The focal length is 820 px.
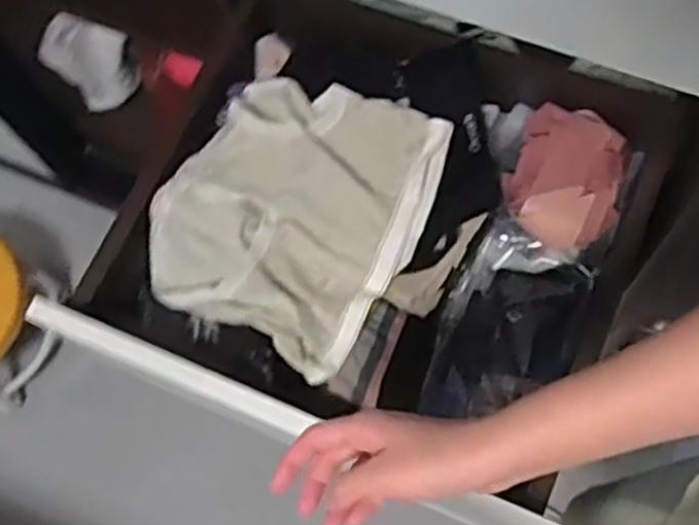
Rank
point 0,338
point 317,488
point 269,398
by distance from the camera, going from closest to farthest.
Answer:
point 317,488, point 269,398, point 0,338

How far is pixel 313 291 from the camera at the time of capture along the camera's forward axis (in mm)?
728

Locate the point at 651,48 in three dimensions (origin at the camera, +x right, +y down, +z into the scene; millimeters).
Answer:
(245, -173, 657)

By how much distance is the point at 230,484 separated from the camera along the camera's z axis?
1.306m

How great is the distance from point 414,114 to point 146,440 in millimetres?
820

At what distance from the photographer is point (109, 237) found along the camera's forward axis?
1.535 m

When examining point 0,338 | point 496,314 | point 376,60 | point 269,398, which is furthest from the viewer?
point 0,338

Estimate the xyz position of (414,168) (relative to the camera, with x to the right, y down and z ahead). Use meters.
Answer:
(0.058, -0.084, 0.729)

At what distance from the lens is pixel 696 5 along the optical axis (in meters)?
0.596

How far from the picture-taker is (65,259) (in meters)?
1.515

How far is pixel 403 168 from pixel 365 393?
207 mm

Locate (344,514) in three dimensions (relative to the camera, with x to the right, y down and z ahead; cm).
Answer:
(-0.3, 14.6, 47.5)

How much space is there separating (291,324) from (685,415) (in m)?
0.374

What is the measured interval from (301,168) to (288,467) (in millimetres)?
330

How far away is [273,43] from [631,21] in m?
0.368

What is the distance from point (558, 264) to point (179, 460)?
31.12 inches

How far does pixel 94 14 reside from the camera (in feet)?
3.200

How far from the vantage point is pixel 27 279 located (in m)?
1.334

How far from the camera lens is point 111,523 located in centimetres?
131.7

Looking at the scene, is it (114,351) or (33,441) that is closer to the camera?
(114,351)

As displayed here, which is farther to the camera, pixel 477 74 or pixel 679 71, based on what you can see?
pixel 477 74

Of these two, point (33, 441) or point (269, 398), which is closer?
point (269, 398)

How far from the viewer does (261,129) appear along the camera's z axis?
0.775 m
